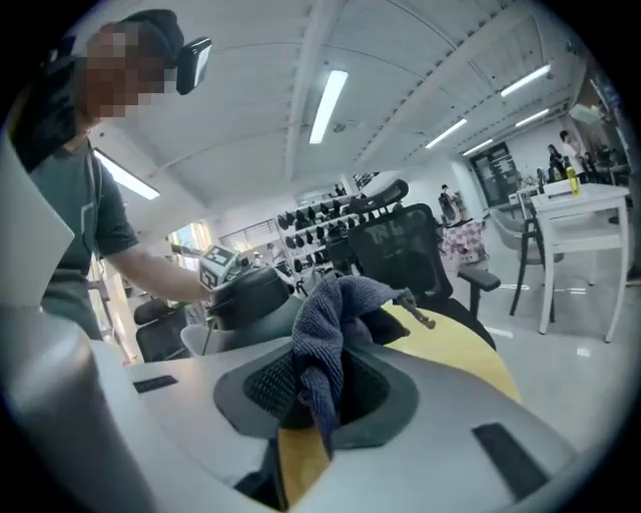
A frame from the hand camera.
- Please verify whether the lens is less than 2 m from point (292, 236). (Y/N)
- N.
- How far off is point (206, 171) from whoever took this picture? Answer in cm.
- 203.3 cm.
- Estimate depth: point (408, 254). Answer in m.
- 0.816 m.
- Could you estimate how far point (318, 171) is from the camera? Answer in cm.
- 348.3 cm.
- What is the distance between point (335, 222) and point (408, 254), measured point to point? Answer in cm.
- 231.6 cm.
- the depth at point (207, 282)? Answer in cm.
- 25.5 cm.
